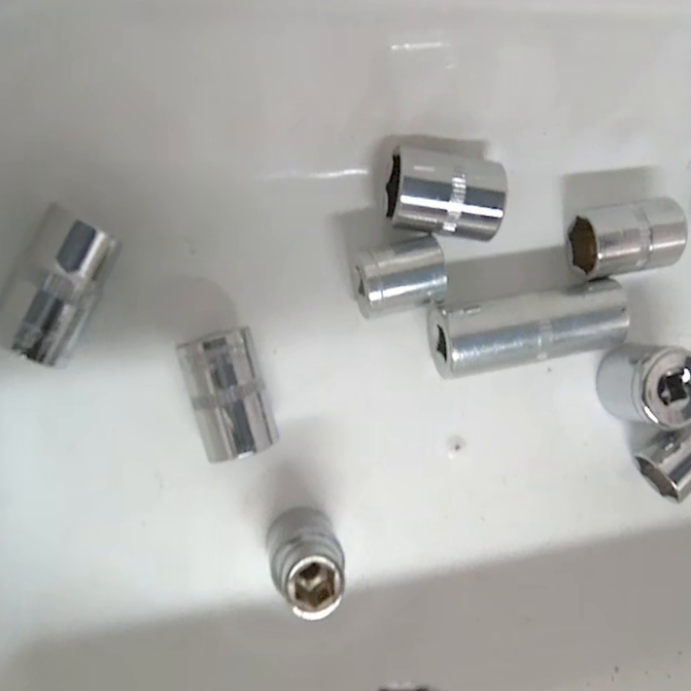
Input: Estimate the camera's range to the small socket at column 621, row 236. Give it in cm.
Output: 16.7
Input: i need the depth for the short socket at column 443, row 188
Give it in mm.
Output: 152
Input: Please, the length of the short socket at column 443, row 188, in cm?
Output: 2.7
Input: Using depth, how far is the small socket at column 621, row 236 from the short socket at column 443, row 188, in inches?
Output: 1.8
